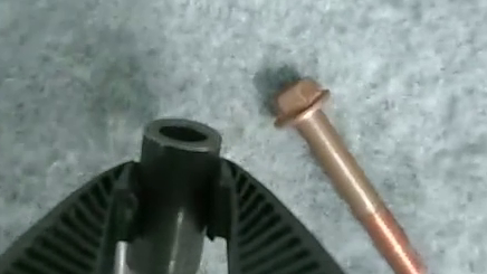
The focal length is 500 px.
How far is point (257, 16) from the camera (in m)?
0.169
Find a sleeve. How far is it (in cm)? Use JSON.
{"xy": [178, 209], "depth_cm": 11.2}
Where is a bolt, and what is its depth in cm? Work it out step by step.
Pixel: (354, 186)
Endpoints: (285, 87), (409, 241)
Span in pixels = sqrt((409 - 285)^2 + (241 - 87)^2) = 198 px
Physical span: about 6.3 cm
Distance from the camera = focal length * physical span / span in pixels = 500 * 6.3 / 198 = 15.9 cm
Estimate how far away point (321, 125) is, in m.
0.157
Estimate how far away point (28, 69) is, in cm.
18.7
